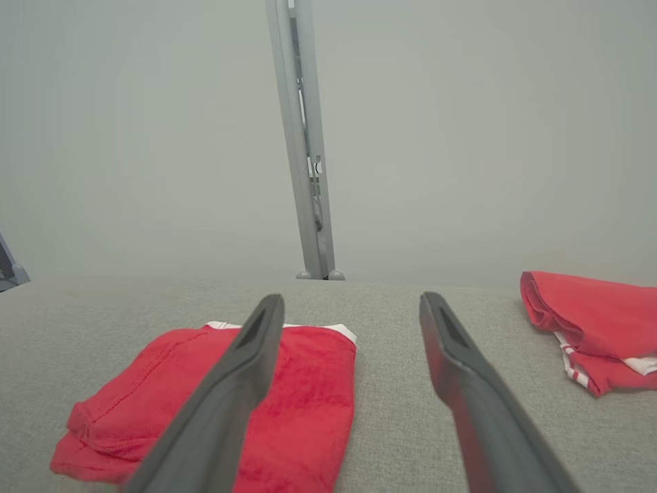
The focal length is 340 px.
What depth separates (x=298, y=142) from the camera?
28.05 inches

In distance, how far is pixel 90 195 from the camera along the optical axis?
2.890 ft

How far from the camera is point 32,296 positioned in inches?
20.78

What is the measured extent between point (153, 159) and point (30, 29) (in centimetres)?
35.9

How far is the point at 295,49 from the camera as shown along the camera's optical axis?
0.660 m

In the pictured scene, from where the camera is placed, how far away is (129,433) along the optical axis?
187mm

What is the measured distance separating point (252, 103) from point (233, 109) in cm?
4.4

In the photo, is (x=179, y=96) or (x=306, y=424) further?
(x=179, y=96)

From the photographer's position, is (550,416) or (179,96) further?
(179,96)

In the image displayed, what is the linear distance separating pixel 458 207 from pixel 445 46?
278mm

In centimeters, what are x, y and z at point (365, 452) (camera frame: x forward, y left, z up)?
(21.8, -2.5, -14.1)

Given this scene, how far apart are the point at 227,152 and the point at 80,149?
382 millimetres

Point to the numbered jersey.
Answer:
(649,332)

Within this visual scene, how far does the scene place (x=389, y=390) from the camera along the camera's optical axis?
26.7 centimetres

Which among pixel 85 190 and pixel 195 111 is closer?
pixel 195 111

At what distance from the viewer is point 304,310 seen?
406mm

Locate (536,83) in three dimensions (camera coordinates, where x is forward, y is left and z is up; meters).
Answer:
(0.553, -0.344, 0.271)

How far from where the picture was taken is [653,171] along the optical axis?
1.771ft
